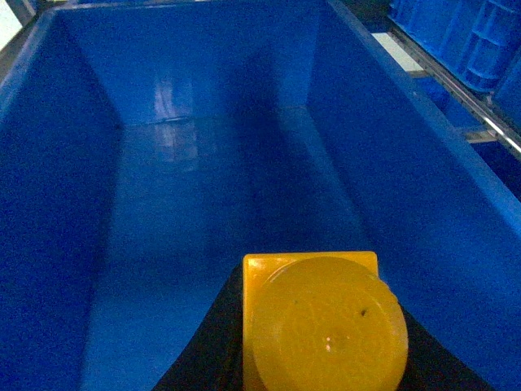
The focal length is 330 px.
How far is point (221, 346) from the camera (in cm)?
6.3
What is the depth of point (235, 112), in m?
0.533
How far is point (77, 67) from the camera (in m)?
0.406
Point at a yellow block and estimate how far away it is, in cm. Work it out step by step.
Position in the image: (324, 327)
Endpoints: (242, 321), (404, 321)
Span in pixels = 404 − 242 = 162 px
Real span ≈ 3.3 cm
Depth = focal length × real span / span in pixels = 330 × 3.3 / 162 = 6.7 cm
